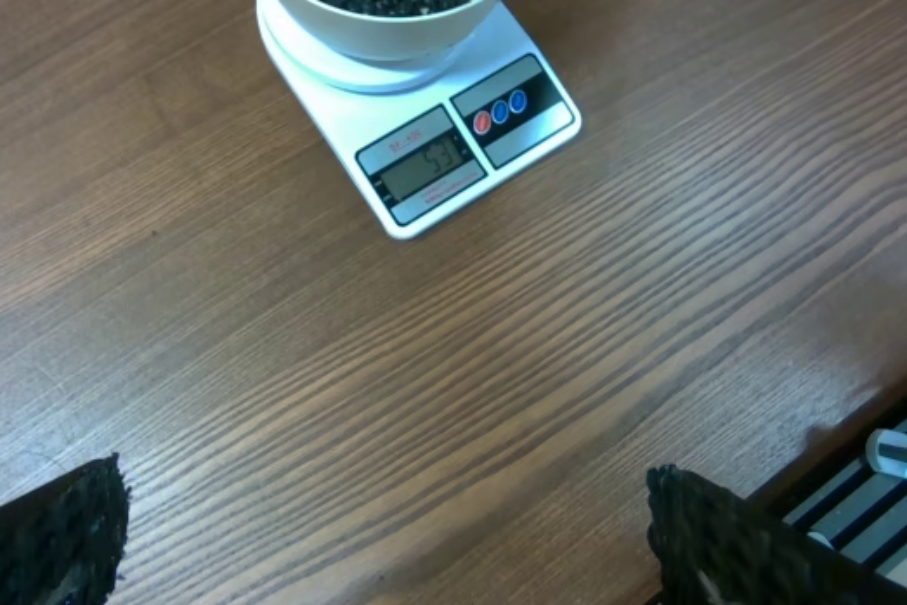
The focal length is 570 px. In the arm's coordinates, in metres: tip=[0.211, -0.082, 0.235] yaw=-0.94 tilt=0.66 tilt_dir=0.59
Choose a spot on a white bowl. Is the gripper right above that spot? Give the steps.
White bowl: pixel (373, 39)
Where the gripper would land: (382, 433)
Offset right in the image ≈ -0.009 m
Offset up in the image ≈ 0.205 m
Image right, in the arm's axes = (cos(yaw), sin(yaw)) = (cos(-0.94), sin(-0.94)) = (0.590, -0.808)
Image up, in the arm's axes = (-sin(yaw), cos(yaw)) = (0.808, 0.590)
Move = offset right × image right + offset up × image up = -0.009 × (0.590, -0.808) + 0.205 × (0.808, 0.590) = (0.160, 0.128) m
Target = tip + move = (0.211, -0.082) + (0.160, 0.128) = (0.371, 0.046) m
Length of the move = √(0.160² + 0.128²) = 0.205 m
Lined up (within 0.02 m)? 0.205 ≥ 0.02, so no
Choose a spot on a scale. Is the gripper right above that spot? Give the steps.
Scale: pixel (439, 122)
Where the gripper would land: (382, 433)
Offset right in the image ≈ 0.032 m
Offset up in the image ≈ 0.192 m
Image right, in the arm's axes = (cos(yaw), sin(yaw)) = (cos(-0.94), sin(-0.94)) = (0.590, -0.808)
Image up, in the arm's axes = (-sin(yaw), cos(yaw)) = (0.808, 0.590)
Move = offset right × image right + offset up × image up = 0.032 × (0.590, -0.808) + 0.192 × (0.808, 0.590) = (0.174, 0.087) m
Target = tip + move = (0.211, -0.082) + (0.174, 0.087) = (0.385, 0.005) m
Length of the move = √(0.174² + 0.087²) = 0.195 m
Lined up (within 0.02 m)? 0.195 ≥ 0.02, so no
